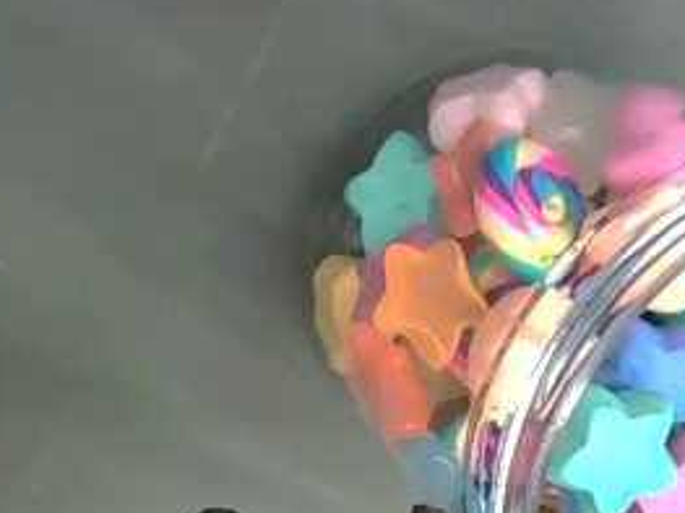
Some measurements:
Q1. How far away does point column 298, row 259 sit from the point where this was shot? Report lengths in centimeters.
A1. 20.9 cm.

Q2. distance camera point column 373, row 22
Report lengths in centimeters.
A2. 20.0 cm.

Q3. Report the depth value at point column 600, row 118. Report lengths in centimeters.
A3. 18.4 cm.

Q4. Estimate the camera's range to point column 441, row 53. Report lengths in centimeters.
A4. 20.6 cm.

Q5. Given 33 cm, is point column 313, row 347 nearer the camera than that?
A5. Yes.

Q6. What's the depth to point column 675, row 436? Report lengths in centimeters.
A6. 17.8 cm.

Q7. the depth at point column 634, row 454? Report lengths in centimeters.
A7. 16.7 cm.

